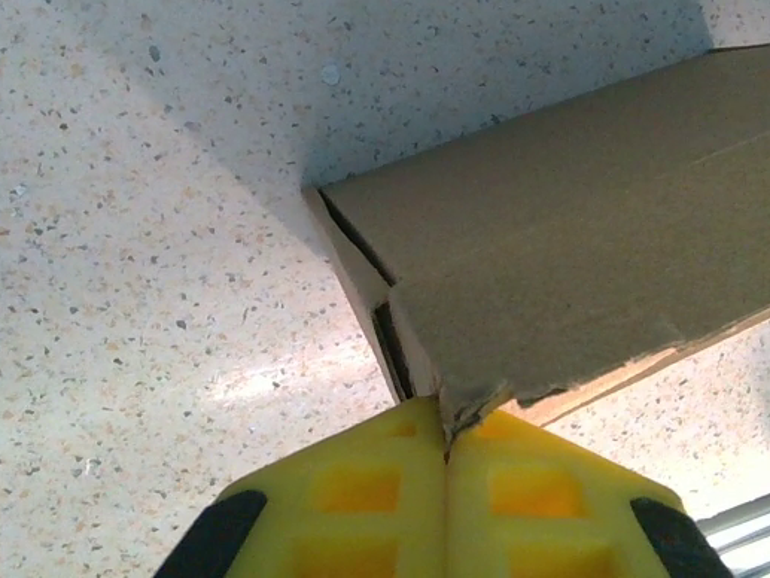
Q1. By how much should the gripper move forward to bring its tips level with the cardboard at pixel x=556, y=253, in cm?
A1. 2.8

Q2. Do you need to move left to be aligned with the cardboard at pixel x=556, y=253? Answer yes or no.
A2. no

